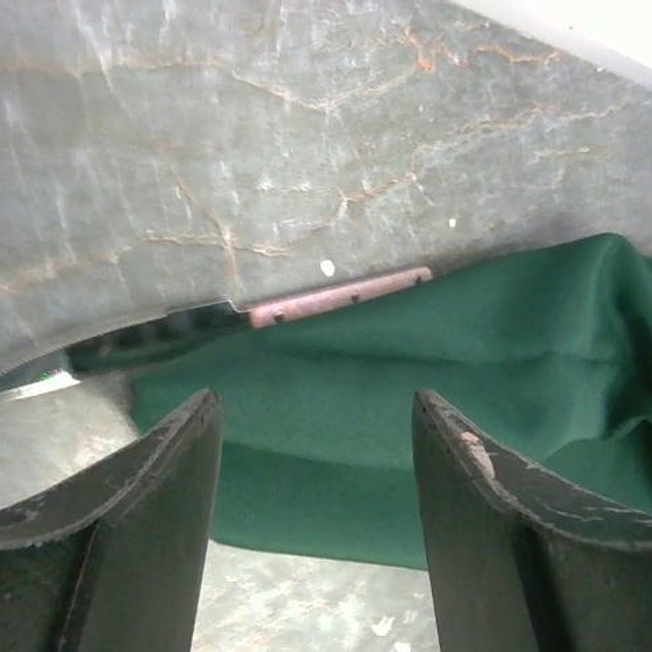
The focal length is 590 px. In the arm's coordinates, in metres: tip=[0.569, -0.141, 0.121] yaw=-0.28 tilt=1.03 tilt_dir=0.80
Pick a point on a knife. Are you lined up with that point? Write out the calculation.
Knife: at (200, 333)
Spot straight below the gripper: (161, 374)
Gap right in the picture ≈ 0.022 m
Gap up in the picture ≈ 0.015 m
Picture right, in the arm's axes = (cos(yaw), sin(yaw)) = (cos(-0.28), sin(-0.28)) = (0.961, -0.276)
Picture up, in the arm's axes = (-sin(yaw), cos(yaw)) = (0.276, 0.961)
Move = gap right × picture right + gap up × picture up = 0.022 × (0.961, -0.276) + 0.015 × (0.276, 0.961) = (0.025, 0.008) m
Goal = tip + move = (0.569, -0.141) + (0.025, 0.008) = (0.594, -0.133) m
Distance to move = √(0.025² + 0.008²) = 0.026 m
Lined up (within 0.02 m)? 0.026 ≥ 0.02, so no
